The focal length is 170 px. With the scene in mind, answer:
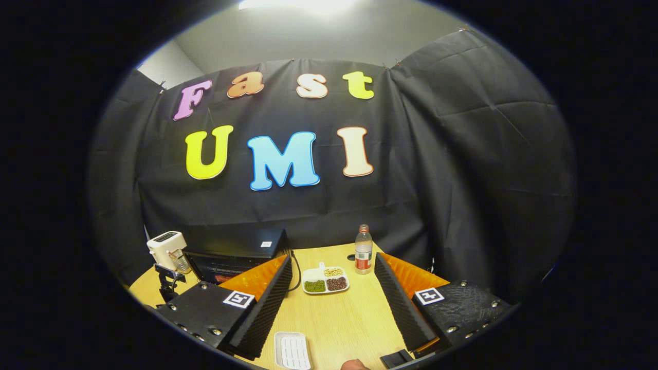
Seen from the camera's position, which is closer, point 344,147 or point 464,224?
point 464,224

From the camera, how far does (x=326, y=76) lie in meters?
0.88

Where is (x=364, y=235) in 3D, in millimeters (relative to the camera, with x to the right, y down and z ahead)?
(106, 166, 491)

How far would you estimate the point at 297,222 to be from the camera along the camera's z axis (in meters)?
0.80

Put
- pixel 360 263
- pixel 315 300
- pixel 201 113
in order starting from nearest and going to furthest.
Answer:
pixel 315 300
pixel 360 263
pixel 201 113

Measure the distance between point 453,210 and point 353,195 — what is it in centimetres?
54.5

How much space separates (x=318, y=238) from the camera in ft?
2.67

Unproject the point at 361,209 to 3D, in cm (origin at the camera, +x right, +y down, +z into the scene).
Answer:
(16.4, 12.7, 86.2)

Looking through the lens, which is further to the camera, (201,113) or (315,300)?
(201,113)

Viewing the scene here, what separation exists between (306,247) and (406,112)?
3.737 ft

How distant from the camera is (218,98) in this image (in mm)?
710

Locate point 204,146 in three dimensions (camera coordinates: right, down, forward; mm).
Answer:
(-715, -268, 701)

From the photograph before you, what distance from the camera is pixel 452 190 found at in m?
0.67

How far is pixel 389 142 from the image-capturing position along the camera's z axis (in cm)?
93.8

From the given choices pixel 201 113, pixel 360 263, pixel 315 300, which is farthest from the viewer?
pixel 201 113

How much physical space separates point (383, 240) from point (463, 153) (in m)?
0.69

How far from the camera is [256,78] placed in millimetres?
774

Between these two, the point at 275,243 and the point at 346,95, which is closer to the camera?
the point at 275,243

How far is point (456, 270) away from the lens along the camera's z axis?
55.1 centimetres

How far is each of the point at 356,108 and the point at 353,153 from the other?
35.3 cm

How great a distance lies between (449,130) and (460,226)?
0.56 metres

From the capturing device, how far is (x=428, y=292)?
6.0 centimetres

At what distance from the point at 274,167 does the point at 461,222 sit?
39.05 inches
